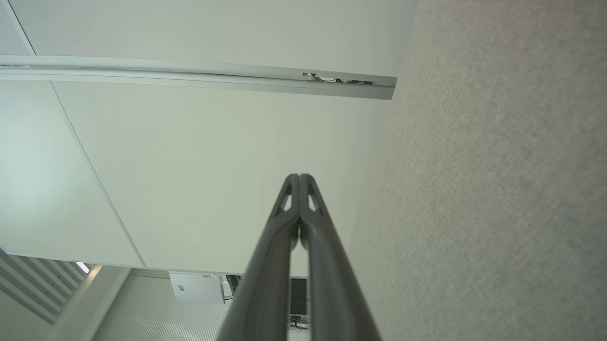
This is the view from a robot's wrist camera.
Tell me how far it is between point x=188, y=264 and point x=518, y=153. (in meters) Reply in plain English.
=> Roughly 1.387 m.
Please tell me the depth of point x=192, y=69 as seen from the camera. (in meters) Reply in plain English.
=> Roughly 0.627 m from the viewpoint.
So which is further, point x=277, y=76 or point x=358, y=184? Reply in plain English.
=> I think point x=358, y=184.
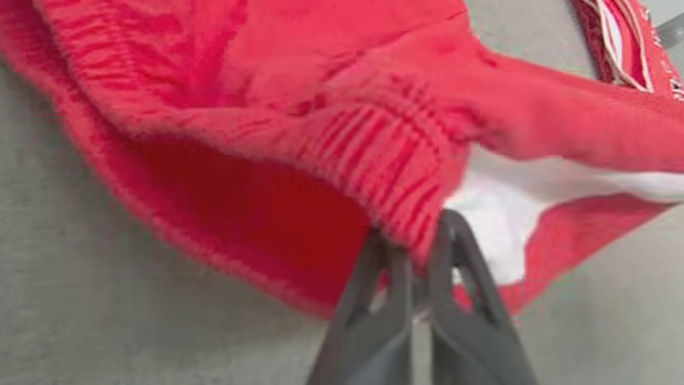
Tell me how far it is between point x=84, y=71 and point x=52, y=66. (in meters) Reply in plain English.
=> Roughly 0.013 m.
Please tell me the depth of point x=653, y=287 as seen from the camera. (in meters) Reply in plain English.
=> Roughly 0.411 m from the viewpoint.
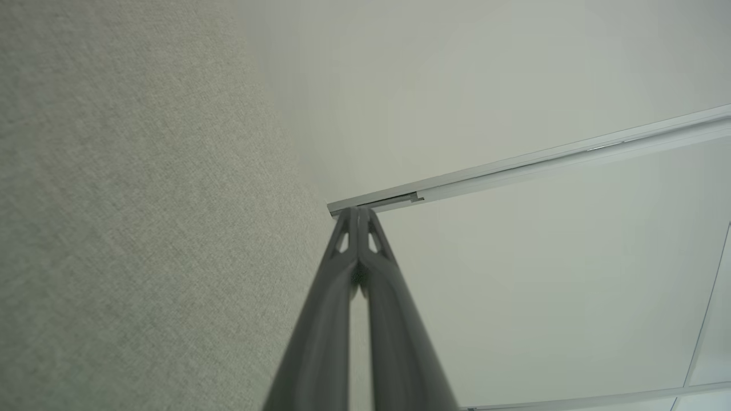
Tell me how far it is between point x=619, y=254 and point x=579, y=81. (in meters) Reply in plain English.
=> Roughly 0.470 m.
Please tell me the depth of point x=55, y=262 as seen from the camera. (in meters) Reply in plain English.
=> Roughly 0.116 m from the viewpoint.
